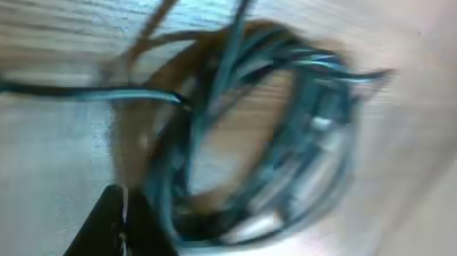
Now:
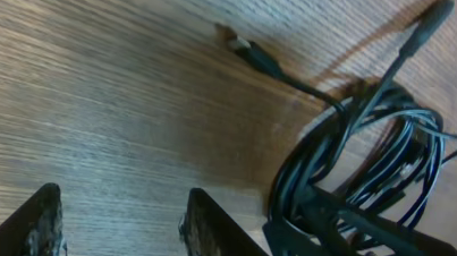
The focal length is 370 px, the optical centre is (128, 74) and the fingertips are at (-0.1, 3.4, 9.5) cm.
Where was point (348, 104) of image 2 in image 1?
[191, 90]
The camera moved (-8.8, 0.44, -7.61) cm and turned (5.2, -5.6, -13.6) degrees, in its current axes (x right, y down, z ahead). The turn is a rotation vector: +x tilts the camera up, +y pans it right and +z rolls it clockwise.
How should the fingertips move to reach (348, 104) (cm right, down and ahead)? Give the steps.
Match in image 1: (191, 90)
Lens distortion: small
Without the rotation = (191, 90) rotated by (-5.2, 5.6, 13.6) degrees = (220, 144)
Disparity in x = 220 - 348 = -128 px
Pixels from centre = 220 - 128 = 92 px
Depth = (focal length × move right - pixels from centre × move ahead) / disparity = (370 × (-8.8) - 92 × (-7.61)) / (-128) = (-3256 - (-700.12)) / (-128) = -2555.88 / (-128) = 20.0 cm
Right of the camera = (x - centre x) × depth / focal length = (348 - 128) × 20.0 / 370 = 11.9 cm
Down from the camera = (y - centre y) × depth / focal length = (104 - 74) × 20.0 / 370 = 1.6 cm
From the fingertips = (right, down, depth) - fingertips = (11.9, 1.6, 20.0) - (-0.1, 3.4, 9.5) = (12.0, -1.8, 10.5) cm
Would the fingertips close on that exact spot? no
